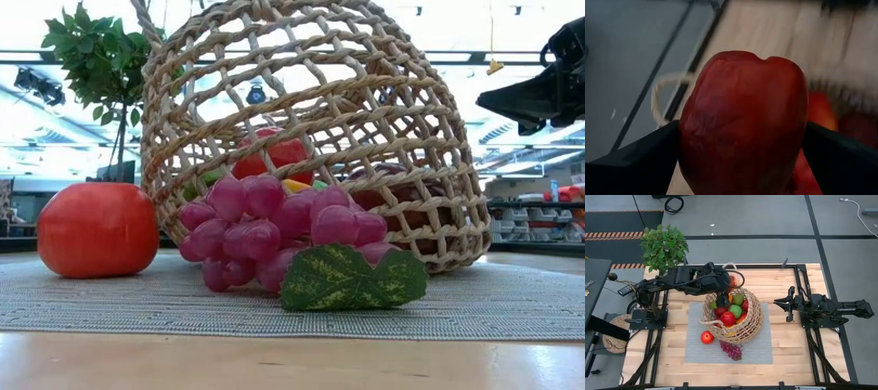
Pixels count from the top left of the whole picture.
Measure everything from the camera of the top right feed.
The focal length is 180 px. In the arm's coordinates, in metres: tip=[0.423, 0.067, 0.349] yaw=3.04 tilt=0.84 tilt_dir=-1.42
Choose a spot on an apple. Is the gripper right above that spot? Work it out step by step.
Apple: at (741, 122)
Where the gripper would land: (743, 129)
Error right in the picture ≈ 0.006 m
Error up in the picture ≈ -0.006 m, ignoring height (the point only appears above the landing spot because of the viewpoint)
Picture right, in the arm's axes = (cos(yaw), sin(yaw)) = (cos(3.04), sin(3.04)) = (-0.995, 0.101)
Picture up, in the arm's axes = (-sin(yaw), cos(yaw)) = (-0.101, -0.995)
Move = error right · picture right + error up · picture up = 0.006 · (-0.995, 0.101) + (-0.006) · (-0.101, -0.995) = (-0.005, 0.007) m
Target = tip + move = (0.423, 0.067) + (-0.005, 0.007) = (0.418, 0.074) m
Distance to move = √((-0.005)² + 0.007²) = 0.009 m
Lined up (within 0.02 m)? 0.009 < 0.02, so yes
